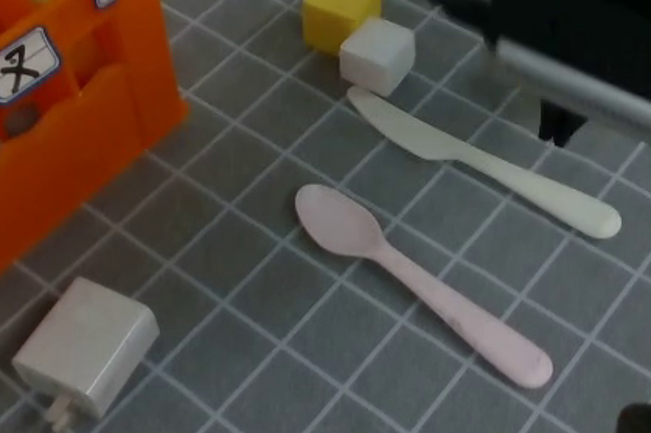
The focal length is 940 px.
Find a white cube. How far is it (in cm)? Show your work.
Location: (376, 55)
Edges: (344, 41), (410, 69)
Size in pixels = √((410 − 344)² + (69 − 41)²) = 72 px
True size ≈ 4.3 cm
Distance from the camera = focal length × true size / size in pixels = 940 × 4.3 / 72 = 56.1 cm
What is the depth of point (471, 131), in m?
0.558
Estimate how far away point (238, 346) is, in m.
0.474
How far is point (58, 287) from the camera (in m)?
0.501
